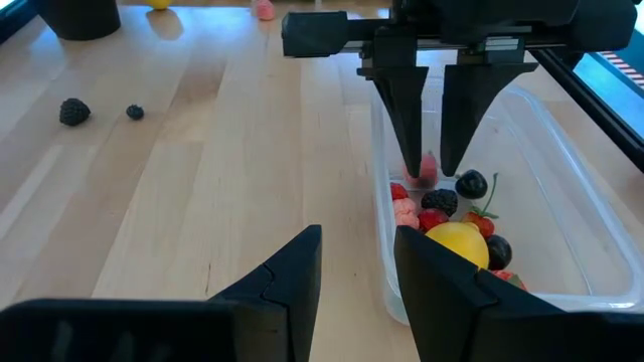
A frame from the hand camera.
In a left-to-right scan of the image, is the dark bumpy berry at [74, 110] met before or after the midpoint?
before
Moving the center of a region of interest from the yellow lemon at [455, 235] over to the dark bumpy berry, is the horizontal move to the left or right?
left
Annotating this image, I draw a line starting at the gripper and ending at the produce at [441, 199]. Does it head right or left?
right
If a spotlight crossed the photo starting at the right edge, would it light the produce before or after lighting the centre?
before
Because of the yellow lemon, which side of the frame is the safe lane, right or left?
left
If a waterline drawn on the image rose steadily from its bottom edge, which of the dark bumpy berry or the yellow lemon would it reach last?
the dark bumpy berry
